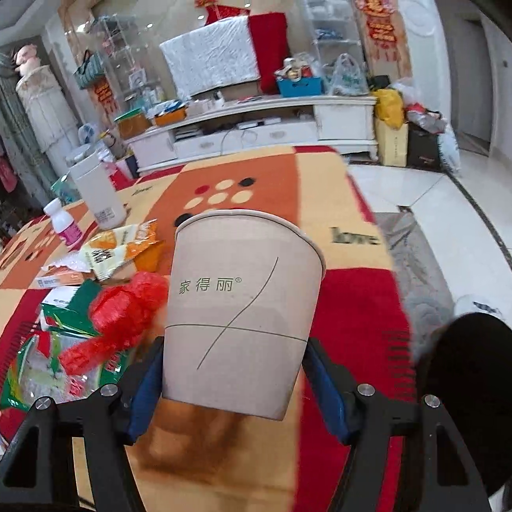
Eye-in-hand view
Comparing closeness to the camera, which of these claims is accurate: the beige paper cup is nearer or the tall white canister is nearer?
Answer:
The beige paper cup is nearer.
Which vertical edge of the frame is the closest one to the tall white canister, right or left?
Answer:
Left.
Which of the small pink-labelled bottle at x=65, y=225 or the beige paper cup could a straight wire from the camera reach only using the longer length?
Answer:
The small pink-labelled bottle.
Looking from the camera, where would a wedge on the tall white canister stop it from drifting sideways into the beige paper cup, left or right?
Answer:
Right.
If paint floods the photo upward from the bottom, does the beige paper cup stay clear of it longer than the small pink-labelled bottle at x=65, y=225?
Answer:
No.
Where, left or right, would the orange snack bag at x=124, y=248 be in a top-bottom flipped copy of the picture?
Answer:
Left.
